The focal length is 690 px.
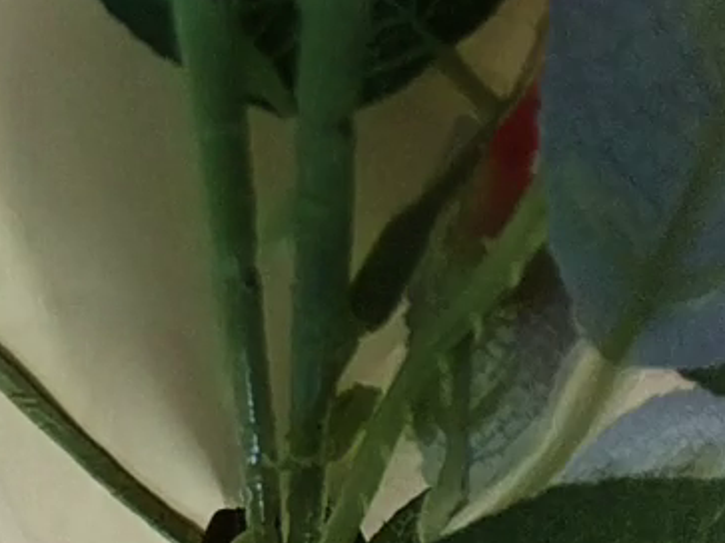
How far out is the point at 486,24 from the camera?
0.181ft

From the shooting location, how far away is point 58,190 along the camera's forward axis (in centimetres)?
7.4

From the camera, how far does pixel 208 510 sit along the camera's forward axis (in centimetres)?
10.3

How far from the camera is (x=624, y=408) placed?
6.9 centimetres

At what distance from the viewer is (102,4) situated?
60mm

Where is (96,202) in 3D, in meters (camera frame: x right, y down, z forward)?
(-0.030, -0.008, 0.074)

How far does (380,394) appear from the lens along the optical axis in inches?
3.09

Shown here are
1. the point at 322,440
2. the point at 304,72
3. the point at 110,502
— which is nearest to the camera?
the point at 304,72

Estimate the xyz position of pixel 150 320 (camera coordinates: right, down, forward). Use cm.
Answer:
(-2.6, 0.6, 8.3)

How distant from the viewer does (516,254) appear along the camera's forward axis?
6.5 cm

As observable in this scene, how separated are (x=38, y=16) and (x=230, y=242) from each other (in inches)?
1.25

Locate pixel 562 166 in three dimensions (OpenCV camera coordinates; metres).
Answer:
(0.017, -0.009, 0.058)

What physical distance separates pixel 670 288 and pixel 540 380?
17 millimetres

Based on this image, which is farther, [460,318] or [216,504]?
[216,504]

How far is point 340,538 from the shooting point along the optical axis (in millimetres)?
83

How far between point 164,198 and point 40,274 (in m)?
0.025

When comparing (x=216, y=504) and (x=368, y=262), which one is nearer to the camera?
(x=368, y=262)

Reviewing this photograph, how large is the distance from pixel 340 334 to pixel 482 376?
16 millimetres

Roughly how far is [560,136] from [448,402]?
33 mm

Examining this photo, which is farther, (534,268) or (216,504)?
(216,504)

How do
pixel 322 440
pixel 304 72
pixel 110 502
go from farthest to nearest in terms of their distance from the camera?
pixel 110 502 → pixel 322 440 → pixel 304 72

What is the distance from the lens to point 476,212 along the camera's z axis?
2.55 inches

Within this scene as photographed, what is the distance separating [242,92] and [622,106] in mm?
34
